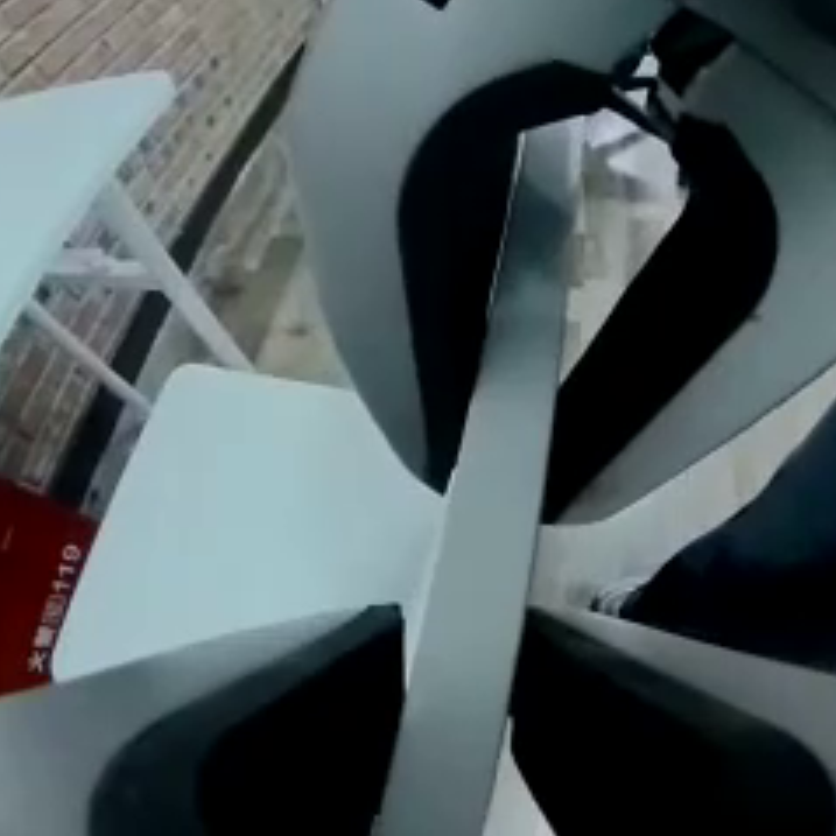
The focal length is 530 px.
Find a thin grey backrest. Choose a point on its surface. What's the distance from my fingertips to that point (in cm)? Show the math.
Where the fingertips would meet: pixel (485, 594), depth ≈ 11.0 cm
Thin grey backrest: pixel (494, 463), depth ≈ 8.4 cm
Ahead = object depth − fingertip depth = 8.4 − 11.0 = -2.6 cm
Right of the fingertips ≈ -0.1 cm
Down from the fingertips ≈ -3.5 cm
Total distance = √(ahead² + right² + down²) = √((-2.6)² + (-0.1)² + (-3.5)²) = 4.4 cm
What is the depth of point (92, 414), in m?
0.97
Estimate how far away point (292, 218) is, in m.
1.36
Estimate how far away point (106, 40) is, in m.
0.89
